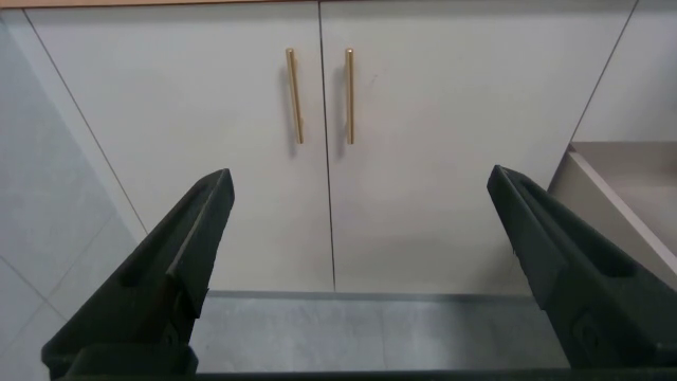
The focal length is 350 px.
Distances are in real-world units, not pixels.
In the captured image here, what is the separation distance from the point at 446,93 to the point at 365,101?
0.406ft

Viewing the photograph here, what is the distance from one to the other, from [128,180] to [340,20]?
0.49 m

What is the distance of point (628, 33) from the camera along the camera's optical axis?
459 millimetres

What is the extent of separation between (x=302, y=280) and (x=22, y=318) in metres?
0.51

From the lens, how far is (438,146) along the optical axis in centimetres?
58.5

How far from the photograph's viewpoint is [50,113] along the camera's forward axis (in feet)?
1.79

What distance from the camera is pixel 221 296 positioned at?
0.98 meters

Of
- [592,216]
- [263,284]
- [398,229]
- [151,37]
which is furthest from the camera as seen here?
[263,284]

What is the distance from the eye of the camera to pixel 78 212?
0.61 metres

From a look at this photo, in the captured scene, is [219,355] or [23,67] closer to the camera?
[23,67]

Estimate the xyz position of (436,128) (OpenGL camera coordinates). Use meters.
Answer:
(0.163, 0.109, -0.563)

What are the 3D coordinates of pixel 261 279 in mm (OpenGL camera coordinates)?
(-185, -209, -854)

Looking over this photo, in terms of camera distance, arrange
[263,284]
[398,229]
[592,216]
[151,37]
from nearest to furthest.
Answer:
[151,37] < [592,216] < [398,229] < [263,284]

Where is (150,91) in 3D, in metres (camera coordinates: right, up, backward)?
(-0.288, 0.161, -0.532)

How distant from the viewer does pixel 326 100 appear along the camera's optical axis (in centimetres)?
53.4

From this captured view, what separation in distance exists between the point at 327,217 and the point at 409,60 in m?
0.34

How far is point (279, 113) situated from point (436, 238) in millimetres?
422

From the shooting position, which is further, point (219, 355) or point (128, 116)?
point (219, 355)

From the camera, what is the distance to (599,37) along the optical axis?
462 millimetres

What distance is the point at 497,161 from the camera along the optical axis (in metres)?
0.60

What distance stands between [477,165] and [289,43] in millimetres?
376

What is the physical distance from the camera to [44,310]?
1.810 ft

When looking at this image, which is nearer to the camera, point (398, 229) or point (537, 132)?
point (537, 132)
